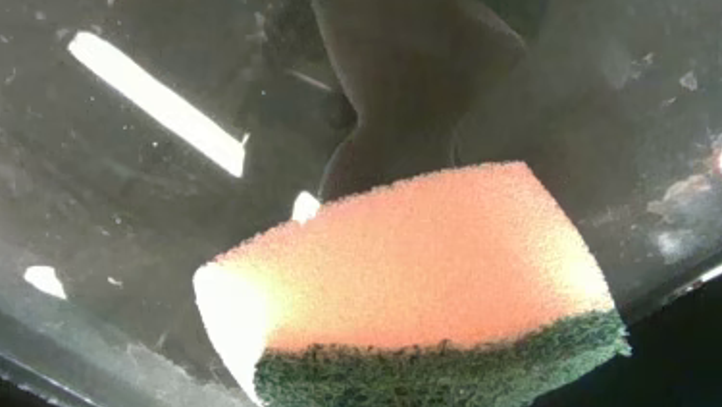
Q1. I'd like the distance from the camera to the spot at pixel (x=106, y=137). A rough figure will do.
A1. 13 centimeters

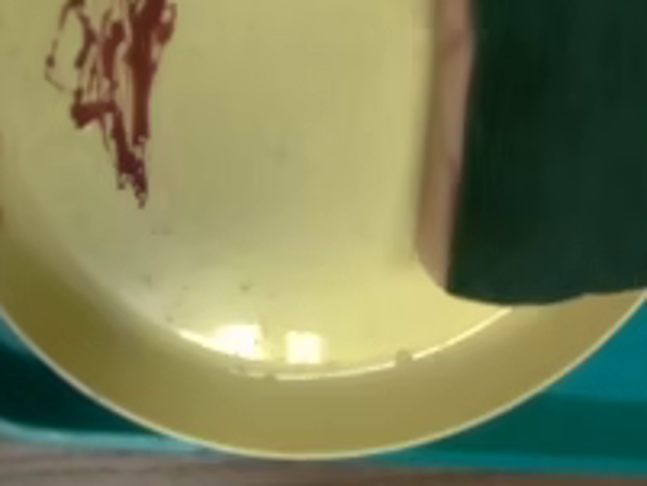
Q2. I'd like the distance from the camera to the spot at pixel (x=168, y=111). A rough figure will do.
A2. 24 centimeters

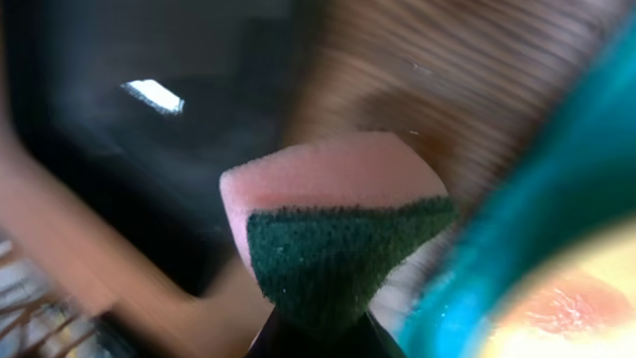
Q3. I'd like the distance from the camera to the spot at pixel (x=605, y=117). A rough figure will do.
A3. 11 centimeters

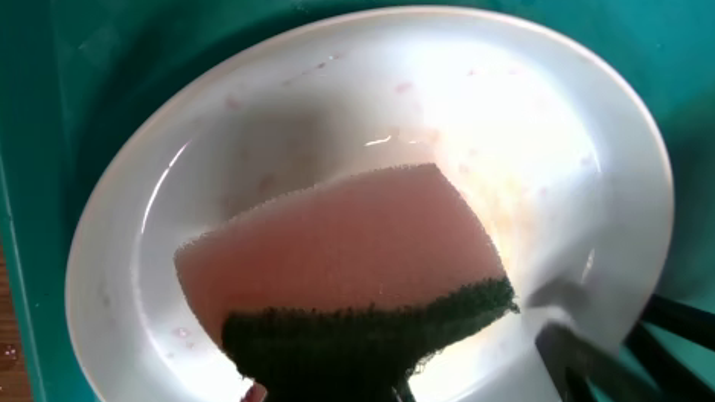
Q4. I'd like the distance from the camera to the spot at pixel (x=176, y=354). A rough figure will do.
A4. 17 centimeters

